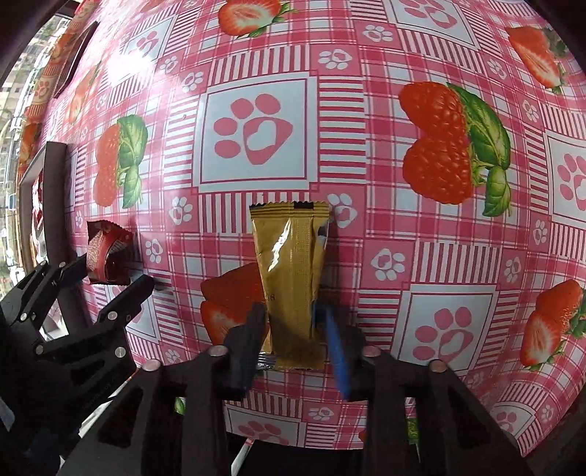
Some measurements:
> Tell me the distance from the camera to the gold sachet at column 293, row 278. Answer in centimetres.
10.9 centimetres.
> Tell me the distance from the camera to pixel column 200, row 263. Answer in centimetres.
15.5 centimetres.
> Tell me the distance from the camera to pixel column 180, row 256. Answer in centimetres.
15.8 centimetres.
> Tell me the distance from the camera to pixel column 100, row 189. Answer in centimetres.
16.6 centimetres.
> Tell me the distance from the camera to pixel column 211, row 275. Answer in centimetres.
15.4 centimetres.
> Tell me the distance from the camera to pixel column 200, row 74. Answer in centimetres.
12.9 centimetres.
